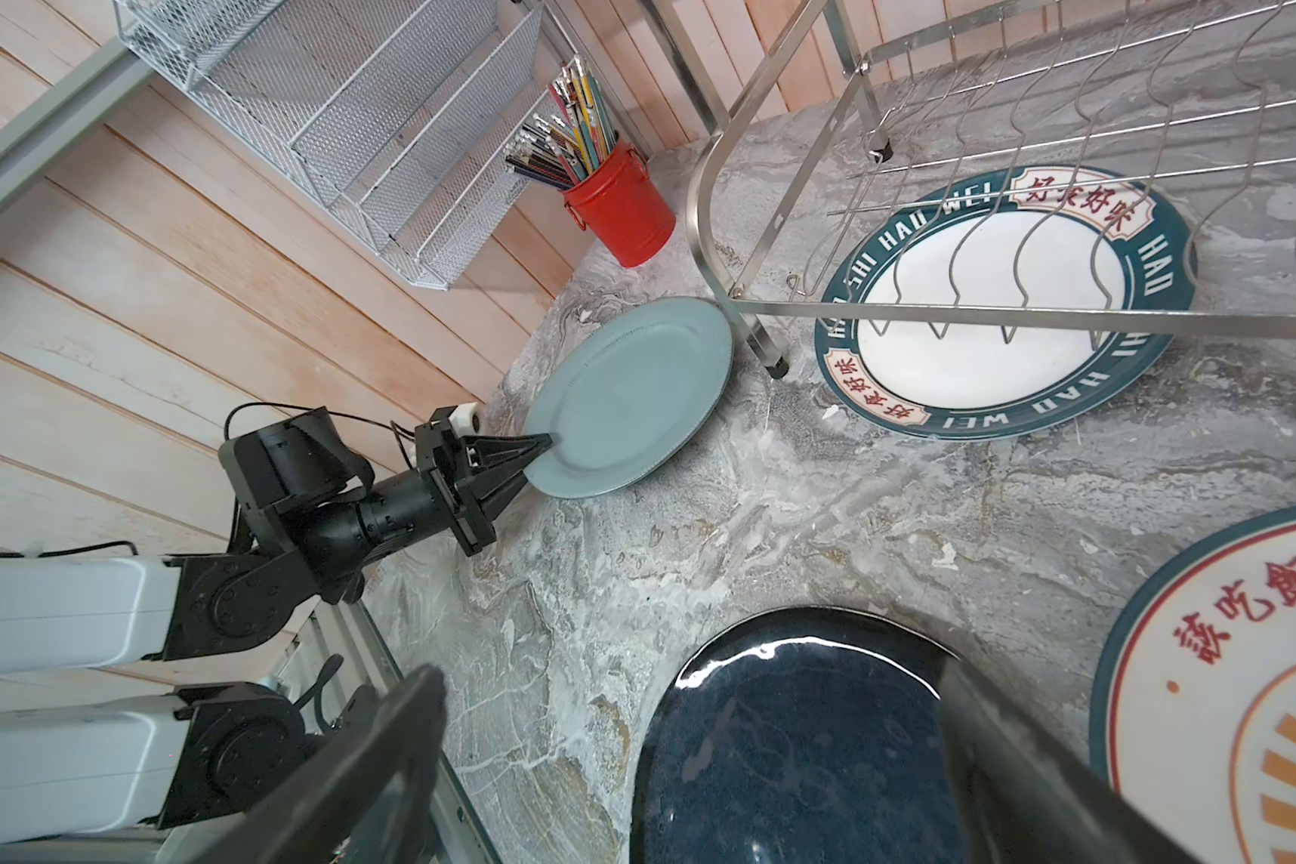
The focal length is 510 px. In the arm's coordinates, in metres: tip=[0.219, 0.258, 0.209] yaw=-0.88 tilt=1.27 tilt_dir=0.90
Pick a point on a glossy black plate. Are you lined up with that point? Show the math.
Glossy black plate: pixel (801, 742)
Spot straight below the gripper: (932, 798)
Gap right in the image ≈ -0.055 m
Gap up in the image ≈ 0.025 m
Image right, in the arm's axes = (cos(yaw), sin(yaw)) = (cos(-0.88), sin(-0.88)) = (0.637, -0.771)
Image up, in the arm's axes = (-sin(yaw), cos(yaw)) = (0.771, 0.637)
Move = gap right × image right + gap up × image up = -0.055 × (0.637, -0.771) + 0.025 × (0.771, 0.637) = (-0.016, 0.058) m
Goal = tip + move = (0.219, 0.258) + (-0.016, 0.058) = (0.203, 0.316) m
Distance to move = √((-0.016)² + 0.058²) = 0.060 m
Lined up (within 0.02 m)? 0.060 ≥ 0.02, so no
